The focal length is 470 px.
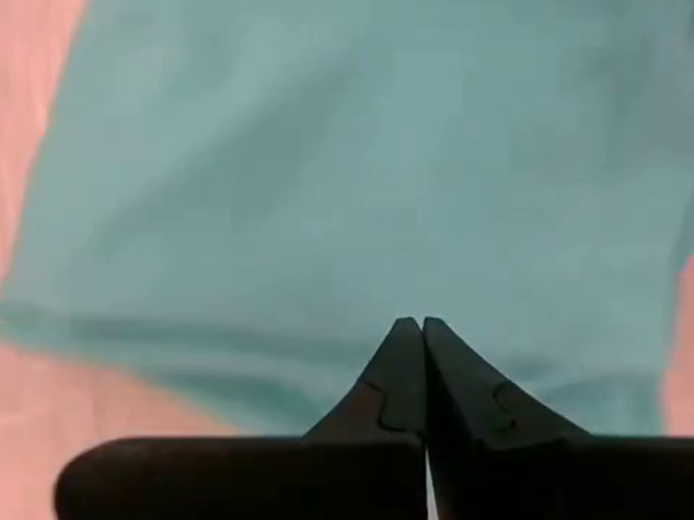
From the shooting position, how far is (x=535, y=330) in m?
0.19

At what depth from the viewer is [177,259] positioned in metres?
0.18

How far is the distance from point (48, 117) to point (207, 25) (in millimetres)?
70

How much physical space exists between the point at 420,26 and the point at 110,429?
201 mm

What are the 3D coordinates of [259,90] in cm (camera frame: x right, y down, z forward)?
(-3.5, -6.8, 18.9)

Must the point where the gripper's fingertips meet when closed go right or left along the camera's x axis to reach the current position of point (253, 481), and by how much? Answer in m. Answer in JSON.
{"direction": "left", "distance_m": 0.024}

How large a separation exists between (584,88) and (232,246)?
6.47 inches

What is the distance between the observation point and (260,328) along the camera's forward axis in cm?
18.2

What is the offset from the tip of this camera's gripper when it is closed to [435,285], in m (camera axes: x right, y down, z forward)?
(0.019, -0.009, 0.079)

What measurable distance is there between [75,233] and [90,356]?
0.152ft

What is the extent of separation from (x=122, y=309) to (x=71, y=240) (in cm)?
3.2

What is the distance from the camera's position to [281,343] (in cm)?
18.3

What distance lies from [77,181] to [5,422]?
0.09m

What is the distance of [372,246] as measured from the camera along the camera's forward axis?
0.19m

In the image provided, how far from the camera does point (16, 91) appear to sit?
7.24 inches

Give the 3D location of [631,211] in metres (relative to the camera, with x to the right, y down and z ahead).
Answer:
(0.123, -0.021, 0.195)

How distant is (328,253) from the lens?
18.6 cm

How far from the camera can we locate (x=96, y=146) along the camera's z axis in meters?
0.18

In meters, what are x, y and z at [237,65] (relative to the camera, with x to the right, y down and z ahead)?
(-0.043, -0.078, 0.189)

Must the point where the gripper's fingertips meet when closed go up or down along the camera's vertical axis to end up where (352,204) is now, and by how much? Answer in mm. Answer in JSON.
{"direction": "up", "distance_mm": 41}

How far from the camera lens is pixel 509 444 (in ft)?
0.18

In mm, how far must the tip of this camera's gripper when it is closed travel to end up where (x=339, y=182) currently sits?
97
